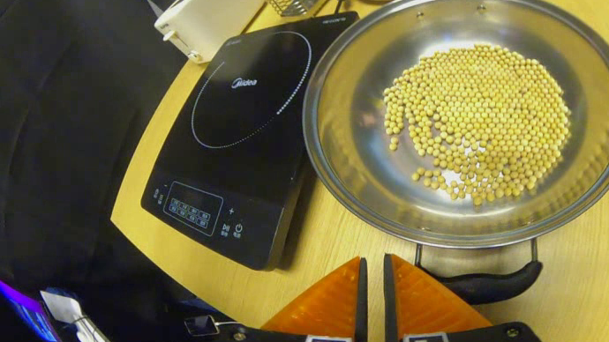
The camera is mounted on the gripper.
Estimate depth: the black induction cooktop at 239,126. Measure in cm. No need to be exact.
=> 33 cm
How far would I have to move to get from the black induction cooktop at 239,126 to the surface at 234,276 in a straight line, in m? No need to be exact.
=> 0.20 m
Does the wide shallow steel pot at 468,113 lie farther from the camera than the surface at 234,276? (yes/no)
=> no
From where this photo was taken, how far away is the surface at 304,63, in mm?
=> 313 mm
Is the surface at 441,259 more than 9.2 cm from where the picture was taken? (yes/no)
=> yes
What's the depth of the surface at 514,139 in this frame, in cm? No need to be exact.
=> 19 cm
